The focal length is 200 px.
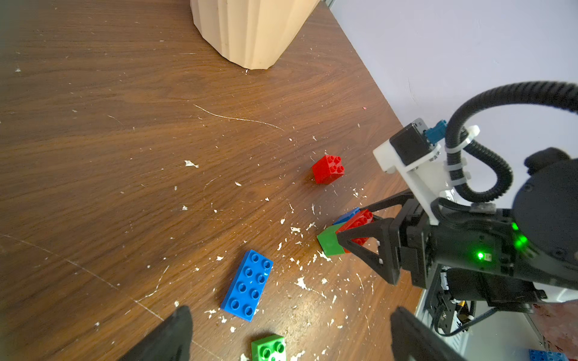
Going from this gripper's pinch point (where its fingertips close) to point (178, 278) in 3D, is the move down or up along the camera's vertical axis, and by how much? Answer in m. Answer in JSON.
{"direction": "down", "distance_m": 0.030}

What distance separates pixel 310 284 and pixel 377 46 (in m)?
0.66

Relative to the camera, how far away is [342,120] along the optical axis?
46.3 cm

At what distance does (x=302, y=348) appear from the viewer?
24.4 centimetres

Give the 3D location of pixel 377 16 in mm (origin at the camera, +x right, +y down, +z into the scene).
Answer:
(249, -470, 576)

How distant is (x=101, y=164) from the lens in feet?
0.67

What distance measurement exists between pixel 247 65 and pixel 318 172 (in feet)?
0.68

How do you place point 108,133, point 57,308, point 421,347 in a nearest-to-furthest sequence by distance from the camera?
point 421,347
point 57,308
point 108,133

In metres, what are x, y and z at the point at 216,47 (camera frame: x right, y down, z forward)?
(-0.114, -0.212, 0.315)

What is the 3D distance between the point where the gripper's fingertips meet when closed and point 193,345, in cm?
15.9

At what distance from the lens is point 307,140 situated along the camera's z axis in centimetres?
37.7

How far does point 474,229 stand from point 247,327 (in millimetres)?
240

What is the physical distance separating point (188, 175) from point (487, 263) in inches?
12.14

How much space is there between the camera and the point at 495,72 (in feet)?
1.57

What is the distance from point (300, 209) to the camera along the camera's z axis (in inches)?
12.35

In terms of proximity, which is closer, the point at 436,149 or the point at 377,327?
the point at 436,149

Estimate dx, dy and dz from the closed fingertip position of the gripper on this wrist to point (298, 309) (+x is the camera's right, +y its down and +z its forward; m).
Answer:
(0.012, 0.089, 0.163)

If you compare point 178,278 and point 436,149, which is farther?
point 178,278

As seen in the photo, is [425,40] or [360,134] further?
[425,40]

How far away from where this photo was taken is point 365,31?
0.61 meters

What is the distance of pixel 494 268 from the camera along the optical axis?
0.560 ft

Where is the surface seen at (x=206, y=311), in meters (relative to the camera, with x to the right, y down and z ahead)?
(-0.084, 0.114, 0.207)

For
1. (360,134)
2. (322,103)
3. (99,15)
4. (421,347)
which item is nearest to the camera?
(421,347)

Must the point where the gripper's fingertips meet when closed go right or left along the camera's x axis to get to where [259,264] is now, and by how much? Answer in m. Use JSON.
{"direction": "left", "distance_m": 0.034}

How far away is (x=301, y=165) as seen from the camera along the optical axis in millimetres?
346

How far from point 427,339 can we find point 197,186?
0.24m

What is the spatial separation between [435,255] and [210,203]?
248 mm
